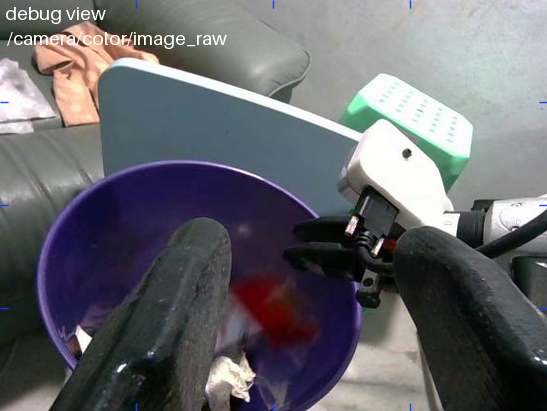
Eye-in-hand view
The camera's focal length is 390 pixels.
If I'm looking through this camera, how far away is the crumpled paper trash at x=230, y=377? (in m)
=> 0.503
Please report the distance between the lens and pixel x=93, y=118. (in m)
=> 0.705
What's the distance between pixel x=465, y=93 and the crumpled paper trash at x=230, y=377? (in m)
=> 0.875
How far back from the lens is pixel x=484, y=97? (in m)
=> 0.933
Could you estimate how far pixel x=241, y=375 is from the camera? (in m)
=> 0.514
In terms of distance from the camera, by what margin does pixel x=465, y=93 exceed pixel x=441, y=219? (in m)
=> 0.735
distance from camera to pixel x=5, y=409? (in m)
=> 0.699
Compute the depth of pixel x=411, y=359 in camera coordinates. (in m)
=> 1.104
